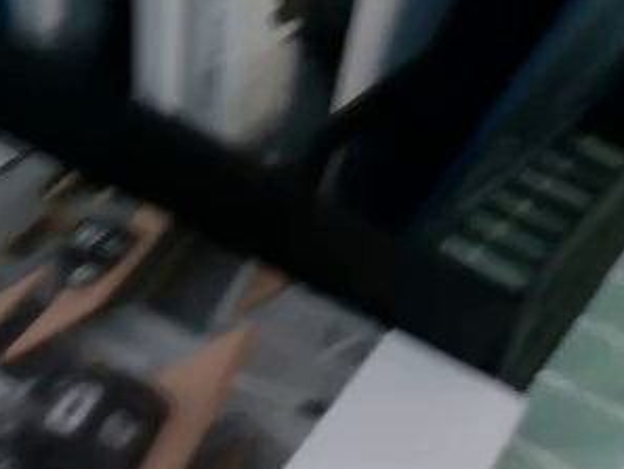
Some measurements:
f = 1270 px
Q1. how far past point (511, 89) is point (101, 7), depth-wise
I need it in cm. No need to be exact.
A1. 6

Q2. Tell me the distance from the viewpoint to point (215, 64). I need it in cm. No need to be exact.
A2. 39

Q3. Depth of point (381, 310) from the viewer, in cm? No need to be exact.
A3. 38

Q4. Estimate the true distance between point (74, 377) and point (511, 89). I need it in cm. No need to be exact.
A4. 15

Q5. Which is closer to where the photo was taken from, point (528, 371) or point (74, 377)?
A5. point (74, 377)

